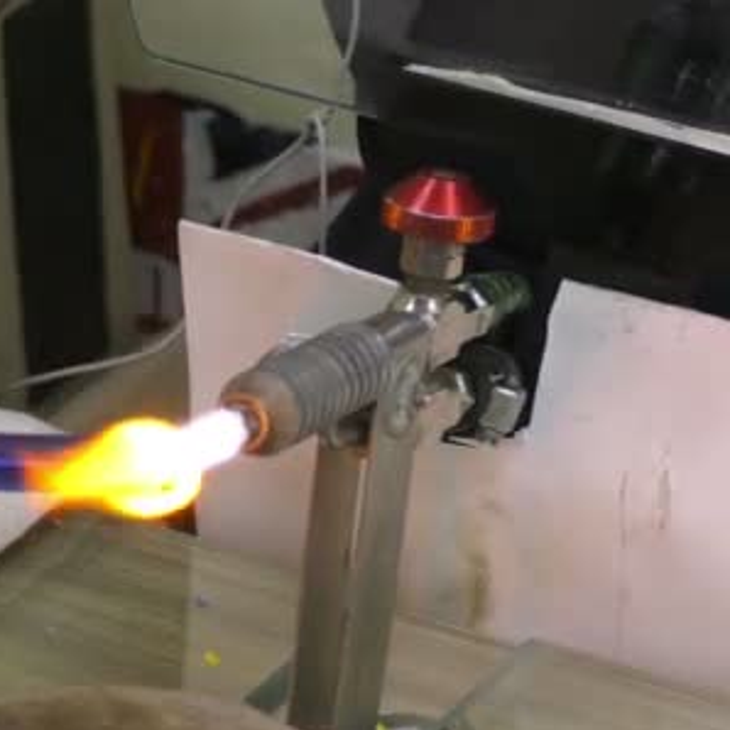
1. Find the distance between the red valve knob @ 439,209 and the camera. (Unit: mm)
About 767 mm
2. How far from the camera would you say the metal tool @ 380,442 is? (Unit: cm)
About 75.1 cm
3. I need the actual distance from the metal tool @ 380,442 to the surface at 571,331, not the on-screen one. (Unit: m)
About 0.125 m
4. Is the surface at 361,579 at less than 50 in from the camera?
Yes
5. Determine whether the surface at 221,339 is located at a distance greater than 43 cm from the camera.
Yes
